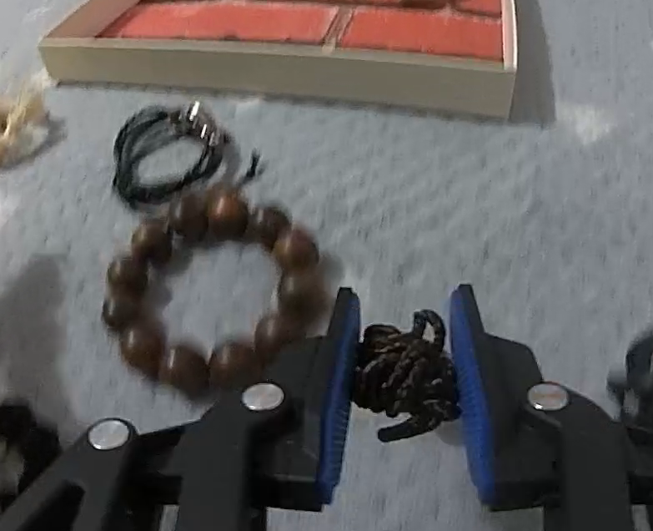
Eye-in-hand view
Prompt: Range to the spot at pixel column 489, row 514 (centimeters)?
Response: 14.7 centimeters

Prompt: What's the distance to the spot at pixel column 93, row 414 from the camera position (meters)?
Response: 0.181 meters

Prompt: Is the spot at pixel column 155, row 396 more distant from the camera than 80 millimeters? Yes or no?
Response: Yes

